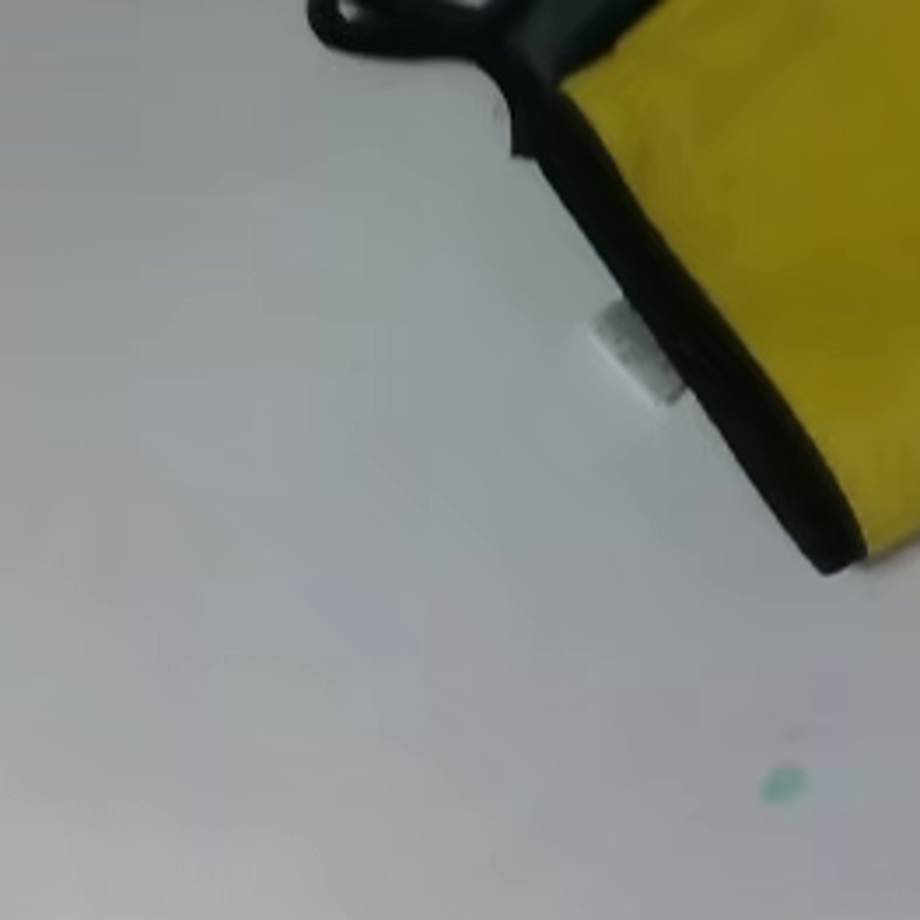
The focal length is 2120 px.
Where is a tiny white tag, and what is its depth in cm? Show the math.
Pixel: (631, 351)
Opposite edges: (602, 308), (676, 401)
Size in the image = √((676 - 602)² + (401 - 308)²) = 119 px
Physical size ≈ 2.6 cm
Distance = focal length · physical size / size in the image = 2120 · 2.6 / 119 = 46.3 cm
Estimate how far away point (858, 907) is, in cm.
40.9
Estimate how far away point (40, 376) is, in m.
0.47
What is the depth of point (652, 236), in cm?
43.7
